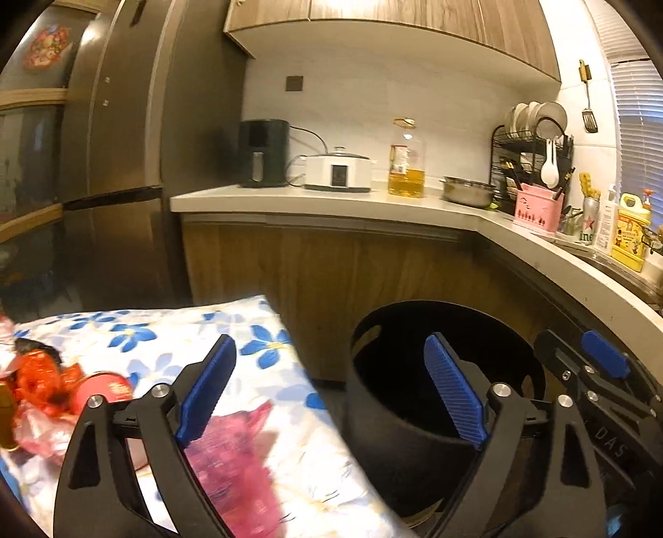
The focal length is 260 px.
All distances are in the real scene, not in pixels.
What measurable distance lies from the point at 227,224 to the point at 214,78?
68.6 cm

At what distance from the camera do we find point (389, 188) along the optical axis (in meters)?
1.029

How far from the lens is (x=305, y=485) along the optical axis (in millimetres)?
163

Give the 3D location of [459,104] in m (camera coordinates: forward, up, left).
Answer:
(0.985, 0.859, -0.670)

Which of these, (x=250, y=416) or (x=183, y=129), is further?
(x=183, y=129)

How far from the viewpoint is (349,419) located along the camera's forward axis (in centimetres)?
22.4

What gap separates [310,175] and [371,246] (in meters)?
0.409

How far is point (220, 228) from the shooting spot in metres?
0.762

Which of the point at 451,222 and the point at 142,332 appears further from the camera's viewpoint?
the point at 451,222

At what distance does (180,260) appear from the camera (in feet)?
2.661

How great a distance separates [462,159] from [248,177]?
3.402 feet

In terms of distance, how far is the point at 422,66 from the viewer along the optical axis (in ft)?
3.057

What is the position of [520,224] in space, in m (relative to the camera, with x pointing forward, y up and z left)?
(0.619, 0.142, -0.587)

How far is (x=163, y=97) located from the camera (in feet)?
1.776

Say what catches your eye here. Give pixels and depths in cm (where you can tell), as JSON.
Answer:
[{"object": "red round tin", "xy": [104, 389]}, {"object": "blurred pink wrapper", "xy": [231, 468], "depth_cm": 16.3}, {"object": "floral cloth", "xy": [173, 331], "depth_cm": 35.7}, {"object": "black bin", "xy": [394, 447], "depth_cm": 16.7}]

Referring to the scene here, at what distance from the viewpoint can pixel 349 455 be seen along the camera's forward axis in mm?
203

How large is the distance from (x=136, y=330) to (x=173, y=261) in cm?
51.8
